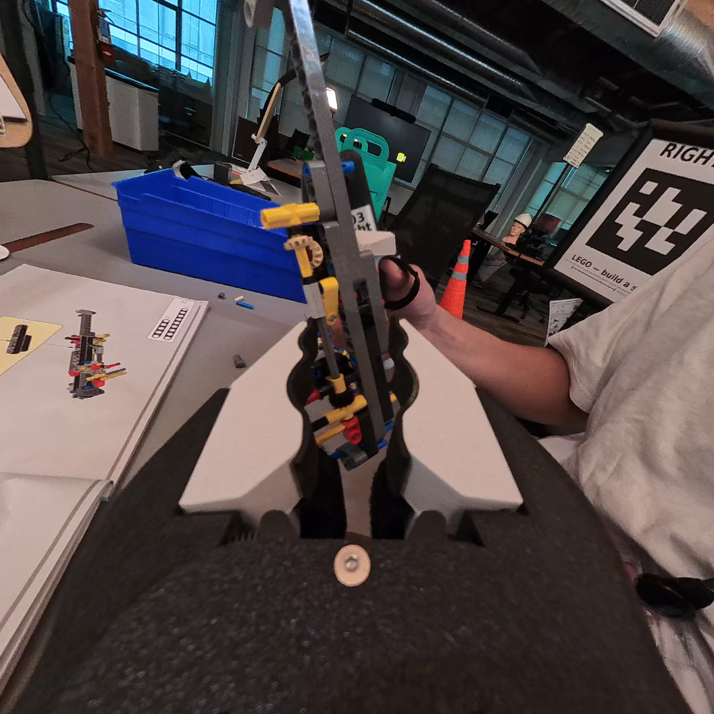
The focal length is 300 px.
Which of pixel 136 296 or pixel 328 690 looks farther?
pixel 136 296

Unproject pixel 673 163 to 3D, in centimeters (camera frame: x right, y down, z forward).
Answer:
(56.5, -34.5, 53.5)

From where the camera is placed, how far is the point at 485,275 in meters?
4.372

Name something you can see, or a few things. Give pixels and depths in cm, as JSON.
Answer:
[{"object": "open instruction booklet", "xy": [89, 367], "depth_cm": 26.0}, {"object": "long grey Lego assembly", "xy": [349, 293], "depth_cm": 14.0}, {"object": "grey table", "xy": [216, 347], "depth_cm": 34.3}, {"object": "blue bin", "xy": [205, 228], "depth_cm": 40.9}]

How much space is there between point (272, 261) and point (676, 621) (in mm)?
553

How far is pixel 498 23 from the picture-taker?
12.910 feet

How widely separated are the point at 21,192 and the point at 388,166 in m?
1.119

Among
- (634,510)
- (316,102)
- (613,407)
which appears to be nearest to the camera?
(316,102)

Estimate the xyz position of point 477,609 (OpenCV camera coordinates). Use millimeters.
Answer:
(18, 38, 45)

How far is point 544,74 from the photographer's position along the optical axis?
424.3 centimetres

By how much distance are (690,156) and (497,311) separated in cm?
313.2

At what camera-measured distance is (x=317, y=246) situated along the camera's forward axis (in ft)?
0.425

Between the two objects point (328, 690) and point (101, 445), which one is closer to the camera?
point (328, 690)

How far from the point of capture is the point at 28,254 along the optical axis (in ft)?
1.205

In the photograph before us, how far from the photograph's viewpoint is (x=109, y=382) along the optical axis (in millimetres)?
254

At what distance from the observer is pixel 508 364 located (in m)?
0.396

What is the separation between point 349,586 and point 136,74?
6.926 metres

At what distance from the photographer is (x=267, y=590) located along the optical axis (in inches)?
1.83
